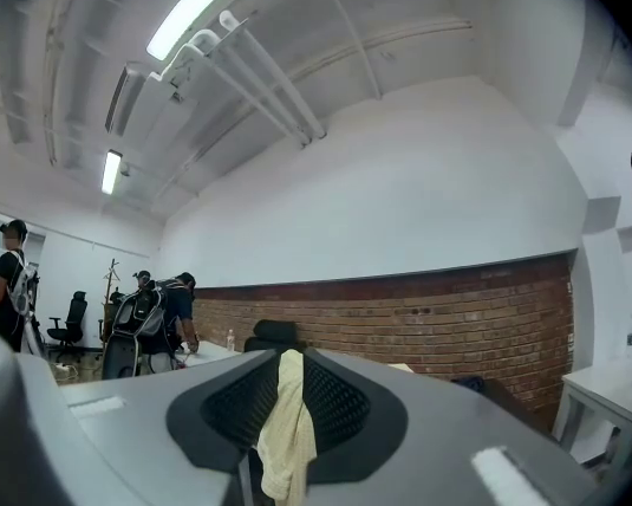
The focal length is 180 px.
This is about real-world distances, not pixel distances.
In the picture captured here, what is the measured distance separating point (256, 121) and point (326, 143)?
2.874 ft

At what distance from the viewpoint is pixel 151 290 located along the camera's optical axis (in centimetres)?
84.6

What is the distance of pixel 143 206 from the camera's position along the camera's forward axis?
9.251ft

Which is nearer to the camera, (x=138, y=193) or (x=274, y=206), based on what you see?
(x=274, y=206)

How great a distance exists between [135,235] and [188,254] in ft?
6.489

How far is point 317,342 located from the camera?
127.1 centimetres

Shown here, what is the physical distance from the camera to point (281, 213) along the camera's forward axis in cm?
162.0

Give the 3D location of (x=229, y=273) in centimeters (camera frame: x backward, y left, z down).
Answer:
(-177.6, 93.0, 22.1)

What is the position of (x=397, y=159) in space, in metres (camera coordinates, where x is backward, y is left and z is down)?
(-1.226, -0.620, -0.701)

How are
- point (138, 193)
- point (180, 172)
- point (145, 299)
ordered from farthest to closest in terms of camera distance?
point (138, 193) → point (180, 172) → point (145, 299)

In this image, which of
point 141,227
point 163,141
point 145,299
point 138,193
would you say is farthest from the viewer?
point 141,227

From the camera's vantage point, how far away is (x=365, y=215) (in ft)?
4.082

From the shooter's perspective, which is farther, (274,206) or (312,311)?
(274,206)

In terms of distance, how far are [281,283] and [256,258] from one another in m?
0.399

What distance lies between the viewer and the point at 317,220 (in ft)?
4.674

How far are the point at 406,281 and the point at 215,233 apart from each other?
2.199m

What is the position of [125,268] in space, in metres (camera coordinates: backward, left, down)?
(-2.455, 3.880, 0.278)

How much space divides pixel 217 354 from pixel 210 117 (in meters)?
2.647

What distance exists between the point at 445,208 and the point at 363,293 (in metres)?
0.773

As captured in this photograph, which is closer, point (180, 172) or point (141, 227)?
point (180, 172)

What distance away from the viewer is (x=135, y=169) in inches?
73.59

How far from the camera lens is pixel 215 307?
1906 millimetres

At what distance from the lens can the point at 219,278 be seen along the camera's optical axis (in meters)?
1.853
